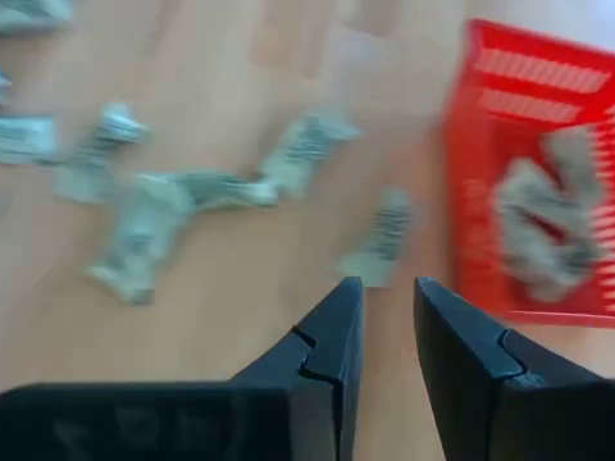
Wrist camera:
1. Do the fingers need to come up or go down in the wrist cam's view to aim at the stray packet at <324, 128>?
up
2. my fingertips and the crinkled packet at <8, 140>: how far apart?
0.188 m
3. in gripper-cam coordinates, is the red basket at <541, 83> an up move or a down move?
up
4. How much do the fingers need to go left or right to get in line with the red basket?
right by 0.094 m
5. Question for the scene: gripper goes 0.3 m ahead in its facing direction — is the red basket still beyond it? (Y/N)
N
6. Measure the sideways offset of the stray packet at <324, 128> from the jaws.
left by 0.028 m
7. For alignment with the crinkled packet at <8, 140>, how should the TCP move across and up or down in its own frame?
left by 0.164 m / up by 0.029 m
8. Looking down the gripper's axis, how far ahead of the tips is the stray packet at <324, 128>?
0.131 m
